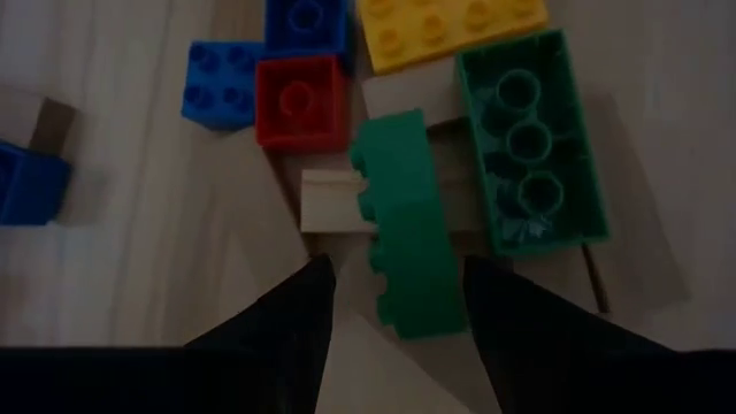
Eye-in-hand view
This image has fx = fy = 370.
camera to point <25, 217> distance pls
16.2 centimeters
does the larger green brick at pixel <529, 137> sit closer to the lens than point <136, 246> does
Yes
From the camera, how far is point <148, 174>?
17.1 centimeters
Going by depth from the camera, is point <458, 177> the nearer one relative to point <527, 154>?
No
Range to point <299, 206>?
15.0 centimeters
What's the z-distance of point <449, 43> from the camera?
13.3 centimeters
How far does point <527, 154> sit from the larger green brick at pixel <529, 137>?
0.5 centimeters
